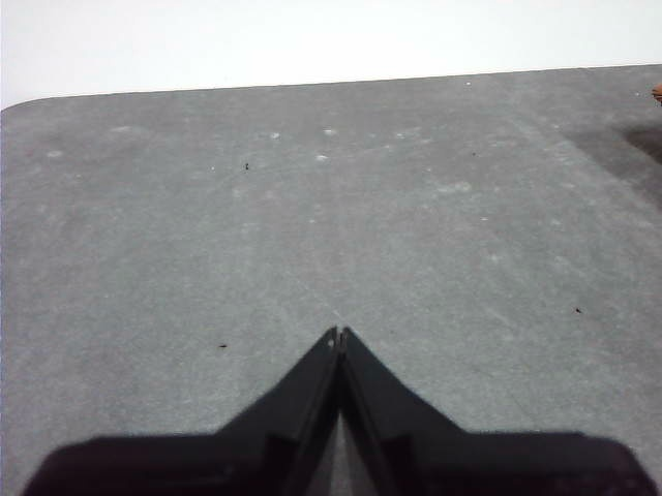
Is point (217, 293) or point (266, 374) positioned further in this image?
point (217, 293)

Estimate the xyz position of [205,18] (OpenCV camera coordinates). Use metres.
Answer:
(-0.185, -0.319, 0.653)

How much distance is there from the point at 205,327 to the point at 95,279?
3.94 inches

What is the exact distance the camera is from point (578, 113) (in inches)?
22.91

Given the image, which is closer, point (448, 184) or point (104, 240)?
point (104, 240)

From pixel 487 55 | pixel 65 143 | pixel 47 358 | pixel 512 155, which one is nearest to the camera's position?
pixel 47 358

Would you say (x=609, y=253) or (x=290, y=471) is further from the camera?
(x=609, y=253)

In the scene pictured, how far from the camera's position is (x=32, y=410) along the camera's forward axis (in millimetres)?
240

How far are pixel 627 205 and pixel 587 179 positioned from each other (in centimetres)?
5.0

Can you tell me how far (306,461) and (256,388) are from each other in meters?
0.176

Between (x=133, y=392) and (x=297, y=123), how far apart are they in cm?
40.5

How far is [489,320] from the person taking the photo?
286 millimetres

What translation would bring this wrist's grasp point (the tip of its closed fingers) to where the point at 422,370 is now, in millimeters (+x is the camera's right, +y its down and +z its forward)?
(46, 40, 123)

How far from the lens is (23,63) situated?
654 millimetres

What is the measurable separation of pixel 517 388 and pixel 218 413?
0.154m

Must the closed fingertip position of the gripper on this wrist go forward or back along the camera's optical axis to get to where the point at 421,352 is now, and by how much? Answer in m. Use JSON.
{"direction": "forward", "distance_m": 0.134}

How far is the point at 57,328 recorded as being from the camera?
28.9 centimetres

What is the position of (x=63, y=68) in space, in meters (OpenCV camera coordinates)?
(-0.388, -0.254, 0.665)

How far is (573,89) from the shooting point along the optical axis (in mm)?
655

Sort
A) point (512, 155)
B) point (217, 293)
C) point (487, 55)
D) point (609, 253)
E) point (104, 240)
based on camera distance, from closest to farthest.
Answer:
point (217, 293)
point (609, 253)
point (104, 240)
point (512, 155)
point (487, 55)

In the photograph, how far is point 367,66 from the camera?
712 mm

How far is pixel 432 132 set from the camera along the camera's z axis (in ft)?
1.777

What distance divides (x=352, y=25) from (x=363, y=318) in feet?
1.748

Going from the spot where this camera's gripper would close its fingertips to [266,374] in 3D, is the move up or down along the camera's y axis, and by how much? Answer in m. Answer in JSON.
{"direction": "down", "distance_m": 0.042}

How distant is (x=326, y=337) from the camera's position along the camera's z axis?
0.406ft

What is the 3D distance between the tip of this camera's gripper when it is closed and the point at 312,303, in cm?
17.2

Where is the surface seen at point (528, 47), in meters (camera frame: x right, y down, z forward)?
(0.290, -0.310, 0.724)
